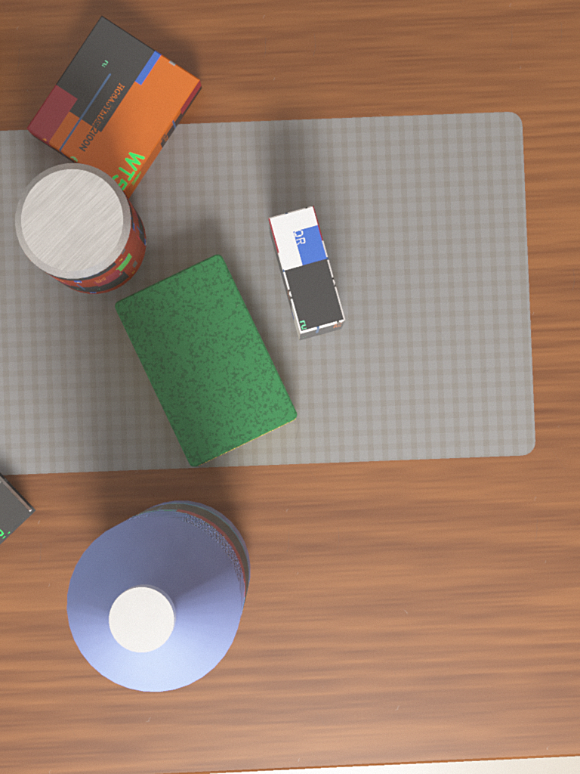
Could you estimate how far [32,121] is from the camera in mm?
1137

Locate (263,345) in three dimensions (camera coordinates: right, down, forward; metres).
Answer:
(-0.016, -0.025, 1.124)

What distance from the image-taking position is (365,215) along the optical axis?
1165 millimetres

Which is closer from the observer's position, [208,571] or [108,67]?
[208,571]

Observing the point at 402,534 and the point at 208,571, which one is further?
the point at 402,534

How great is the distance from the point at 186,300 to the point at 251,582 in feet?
0.603

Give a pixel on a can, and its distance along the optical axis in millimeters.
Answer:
(81,228), 1043 millimeters

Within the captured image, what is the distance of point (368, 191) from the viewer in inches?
45.90

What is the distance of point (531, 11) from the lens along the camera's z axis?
46.03 inches

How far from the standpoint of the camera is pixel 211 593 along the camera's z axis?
0.903 metres

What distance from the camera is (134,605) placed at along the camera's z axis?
2.786 feet

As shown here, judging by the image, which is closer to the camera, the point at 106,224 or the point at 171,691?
the point at 106,224

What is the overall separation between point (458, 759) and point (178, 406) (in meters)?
0.284

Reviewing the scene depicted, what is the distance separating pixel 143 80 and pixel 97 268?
0.509 feet

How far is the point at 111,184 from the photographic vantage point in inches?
41.13

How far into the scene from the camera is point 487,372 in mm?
1163

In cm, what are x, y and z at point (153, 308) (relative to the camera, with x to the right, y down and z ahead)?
(-8.3, -4.8, 112.4)

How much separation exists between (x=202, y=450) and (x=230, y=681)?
152 millimetres
